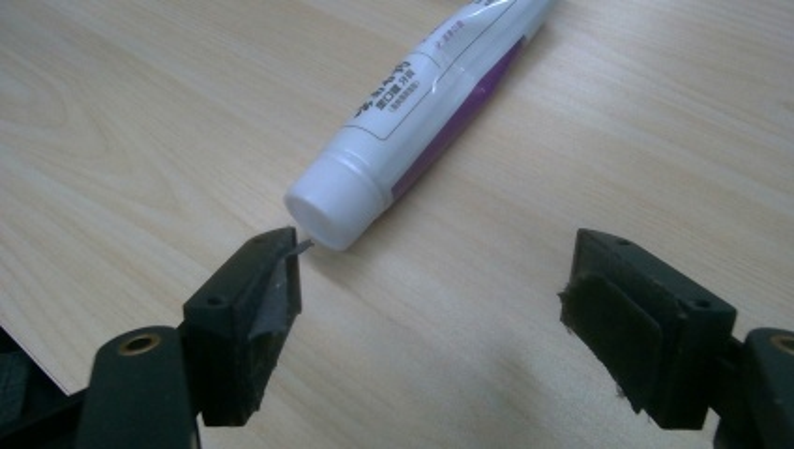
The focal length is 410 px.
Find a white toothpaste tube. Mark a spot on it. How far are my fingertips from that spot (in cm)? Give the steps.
Where the fingertips would meet: pixel (428, 248), depth ≈ 11.2 cm
White toothpaste tube: pixel (414, 115), depth ≈ 14.0 cm
Forward = object depth - fingertip depth = 14.0 - 11.2 = 2.8 cm
Right of the fingertips ≈ -0.2 cm
Down from the fingertips ≈ -4.4 cm
Total distance = √(forward² + right² + down²) = √(2.8² + (-0.2)² + (-4.4)²) = 5.2 cm
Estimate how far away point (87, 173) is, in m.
0.16
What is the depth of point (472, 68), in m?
0.16
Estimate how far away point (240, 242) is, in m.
0.15
